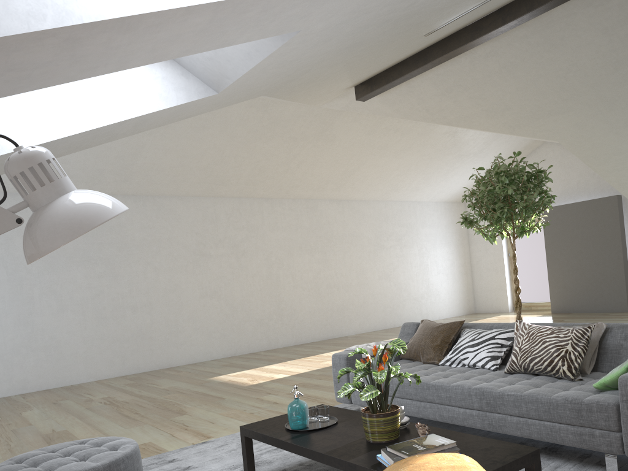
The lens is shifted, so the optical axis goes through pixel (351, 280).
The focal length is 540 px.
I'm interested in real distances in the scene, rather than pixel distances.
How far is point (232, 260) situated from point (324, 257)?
2000 millimetres

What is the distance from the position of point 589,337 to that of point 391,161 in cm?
753

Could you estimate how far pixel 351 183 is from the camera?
1059 centimetres

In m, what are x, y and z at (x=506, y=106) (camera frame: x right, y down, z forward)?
(2.00, -2.26, 7.05)

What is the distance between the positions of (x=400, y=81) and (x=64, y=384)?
20.4 feet

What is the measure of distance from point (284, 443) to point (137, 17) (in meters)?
2.01

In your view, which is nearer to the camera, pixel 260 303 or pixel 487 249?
pixel 260 303

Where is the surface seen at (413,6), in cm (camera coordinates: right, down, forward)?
(40, -178, 354)

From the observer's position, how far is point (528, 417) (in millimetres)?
3013

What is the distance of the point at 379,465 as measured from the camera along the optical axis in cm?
230

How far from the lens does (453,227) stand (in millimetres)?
13232

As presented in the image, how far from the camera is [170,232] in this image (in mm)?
8870

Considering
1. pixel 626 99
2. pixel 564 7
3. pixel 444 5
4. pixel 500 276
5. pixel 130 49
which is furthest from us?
pixel 500 276

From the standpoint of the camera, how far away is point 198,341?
29.7 feet

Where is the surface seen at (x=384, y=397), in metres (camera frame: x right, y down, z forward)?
(0.16, 0.57, 2.67)

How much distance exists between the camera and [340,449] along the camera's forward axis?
2566 mm

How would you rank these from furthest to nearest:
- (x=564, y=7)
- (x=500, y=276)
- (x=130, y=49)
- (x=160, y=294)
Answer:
(x=500, y=276) > (x=160, y=294) > (x=564, y=7) > (x=130, y=49)

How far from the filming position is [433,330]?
4351 millimetres

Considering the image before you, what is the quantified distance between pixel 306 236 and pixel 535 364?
757cm

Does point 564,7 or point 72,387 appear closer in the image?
point 564,7

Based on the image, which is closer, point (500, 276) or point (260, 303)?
point (260, 303)

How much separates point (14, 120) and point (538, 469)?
3.19 metres

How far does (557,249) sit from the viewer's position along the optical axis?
11.4 m
